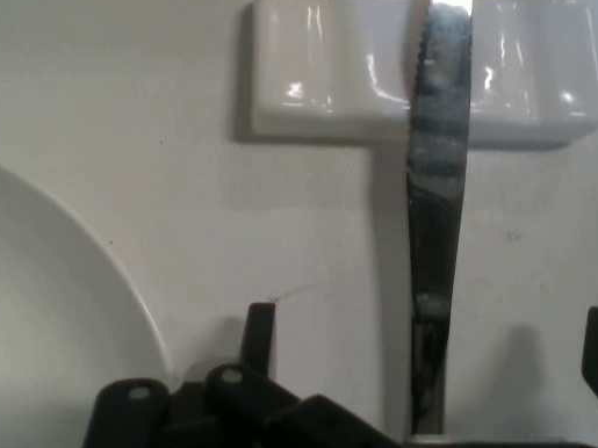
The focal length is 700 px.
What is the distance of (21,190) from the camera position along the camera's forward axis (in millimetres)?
178

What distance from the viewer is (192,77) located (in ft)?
0.69

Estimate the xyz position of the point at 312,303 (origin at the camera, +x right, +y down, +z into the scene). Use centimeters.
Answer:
(0.4, 2.3, 20.6)

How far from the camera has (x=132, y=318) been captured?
0.584 ft

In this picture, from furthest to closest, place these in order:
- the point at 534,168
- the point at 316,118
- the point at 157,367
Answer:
the point at 534,168, the point at 316,118, the point at 157,367

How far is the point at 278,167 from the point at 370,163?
0.03 meters

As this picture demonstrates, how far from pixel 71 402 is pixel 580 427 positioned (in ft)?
0.47

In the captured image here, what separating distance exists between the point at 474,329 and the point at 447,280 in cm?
1.9

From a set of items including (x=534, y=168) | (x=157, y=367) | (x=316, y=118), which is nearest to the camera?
(x=157, y=367)

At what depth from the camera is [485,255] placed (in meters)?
0.21

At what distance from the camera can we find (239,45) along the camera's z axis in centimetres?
21.4

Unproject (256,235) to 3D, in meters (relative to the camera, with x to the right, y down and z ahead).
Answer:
(-0.013, 0.003, 0.207)

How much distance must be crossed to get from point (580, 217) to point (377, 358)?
78 millimetres

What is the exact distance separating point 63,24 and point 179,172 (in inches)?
2.20

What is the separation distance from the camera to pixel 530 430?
20.8cm

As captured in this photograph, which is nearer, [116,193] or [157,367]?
[157,367]

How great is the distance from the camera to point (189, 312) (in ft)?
0.66

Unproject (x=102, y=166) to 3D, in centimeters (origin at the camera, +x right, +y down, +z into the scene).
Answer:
(-5.7, -1.7, 20.4)

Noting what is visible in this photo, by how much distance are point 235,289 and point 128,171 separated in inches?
1.84

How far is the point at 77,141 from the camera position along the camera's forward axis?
0.20m

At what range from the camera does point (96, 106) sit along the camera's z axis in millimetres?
207

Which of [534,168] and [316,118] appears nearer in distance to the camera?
[316,118]

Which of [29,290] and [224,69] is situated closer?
[29,290]
